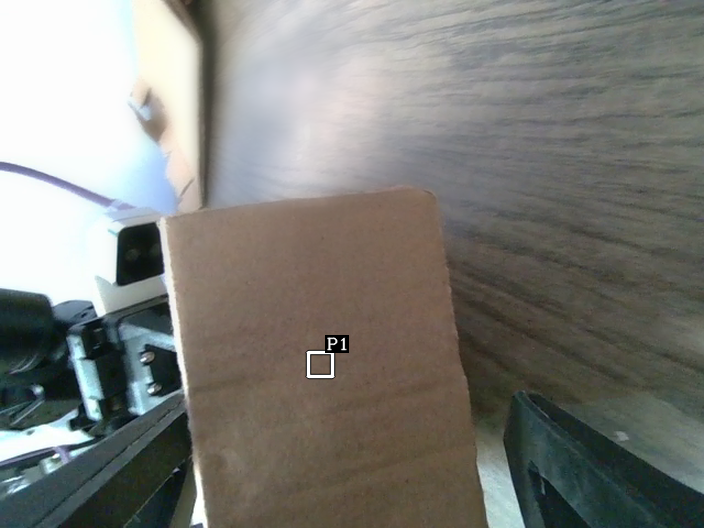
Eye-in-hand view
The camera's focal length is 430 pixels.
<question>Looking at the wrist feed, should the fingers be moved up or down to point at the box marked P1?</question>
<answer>up</answer>
